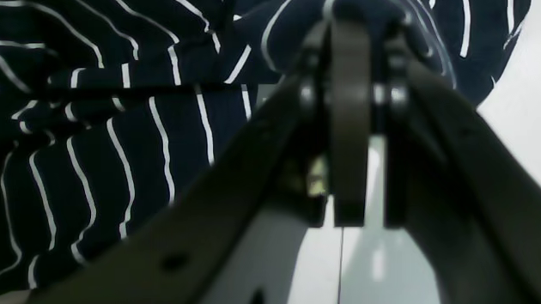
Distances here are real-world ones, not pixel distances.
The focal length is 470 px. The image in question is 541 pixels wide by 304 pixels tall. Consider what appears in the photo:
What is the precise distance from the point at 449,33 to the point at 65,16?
0.226 metres

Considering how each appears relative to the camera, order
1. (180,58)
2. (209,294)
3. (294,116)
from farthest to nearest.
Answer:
(180,58), (294,116), (209,294)

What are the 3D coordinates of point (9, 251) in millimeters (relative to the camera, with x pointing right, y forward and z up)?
(-159, 341, -60)

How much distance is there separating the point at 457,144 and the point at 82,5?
0.271m

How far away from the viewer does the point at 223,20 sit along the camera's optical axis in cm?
28.9

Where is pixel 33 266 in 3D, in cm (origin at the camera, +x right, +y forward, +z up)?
(-14.1, 33.2, -6.8)

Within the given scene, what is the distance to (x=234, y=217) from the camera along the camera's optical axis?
2.74 inches

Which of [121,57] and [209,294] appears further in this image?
[121,57]

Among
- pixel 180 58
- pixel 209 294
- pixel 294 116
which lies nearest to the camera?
pixel 209 294

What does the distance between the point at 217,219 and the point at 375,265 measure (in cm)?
23.9

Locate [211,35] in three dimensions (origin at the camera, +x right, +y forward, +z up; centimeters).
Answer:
(-3.5, 29.4, 7.2)

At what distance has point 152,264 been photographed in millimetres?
63

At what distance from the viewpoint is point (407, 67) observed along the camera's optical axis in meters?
0.095

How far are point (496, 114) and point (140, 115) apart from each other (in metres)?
0.213

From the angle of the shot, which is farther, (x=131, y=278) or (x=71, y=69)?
(x=71, y=69)

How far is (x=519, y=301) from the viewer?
0.176 ft

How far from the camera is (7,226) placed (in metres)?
0.341

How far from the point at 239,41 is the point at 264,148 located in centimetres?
21.1

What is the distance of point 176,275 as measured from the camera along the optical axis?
6.1 cm

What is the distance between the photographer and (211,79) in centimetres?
29.3

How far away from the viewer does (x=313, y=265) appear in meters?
0.301

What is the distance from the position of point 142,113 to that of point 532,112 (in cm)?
23.3

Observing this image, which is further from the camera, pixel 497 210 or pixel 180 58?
pixel 180 58
